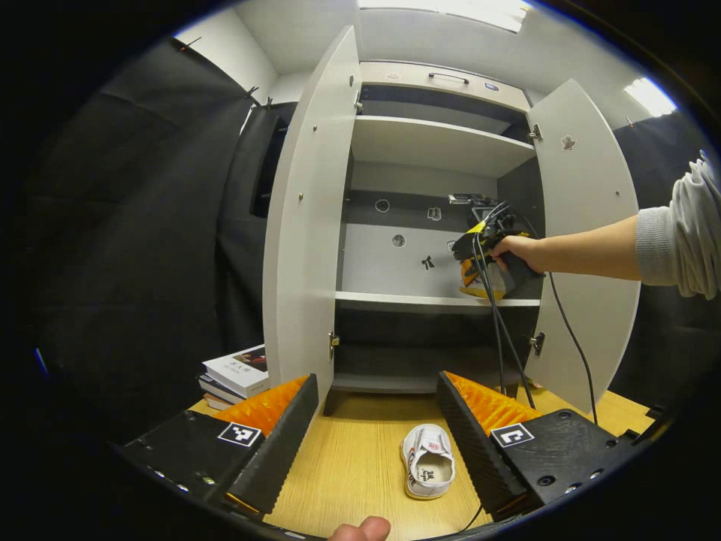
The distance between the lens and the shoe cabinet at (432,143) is 19.5 in.
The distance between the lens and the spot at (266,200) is 8.8 in.
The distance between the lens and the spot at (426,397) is 20.8 in.
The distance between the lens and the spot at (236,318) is 32.9 in.
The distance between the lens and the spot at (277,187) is 7.2 in.
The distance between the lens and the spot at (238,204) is 31.7 in.
